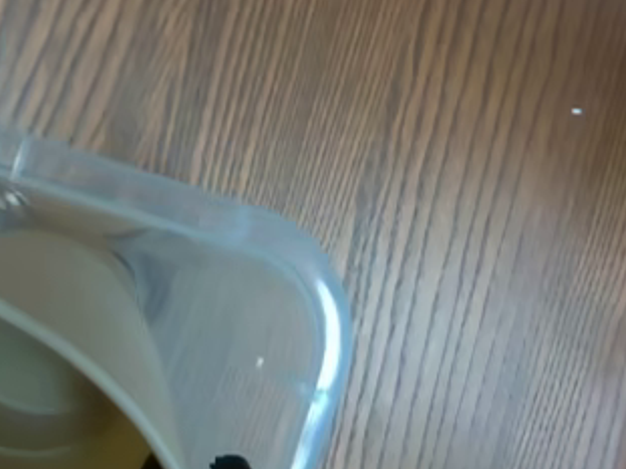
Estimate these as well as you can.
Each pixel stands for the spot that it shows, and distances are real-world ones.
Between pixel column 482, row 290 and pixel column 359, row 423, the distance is 83 millimeters.
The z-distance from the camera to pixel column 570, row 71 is 327 millimeters.
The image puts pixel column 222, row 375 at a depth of 257 millimeters.
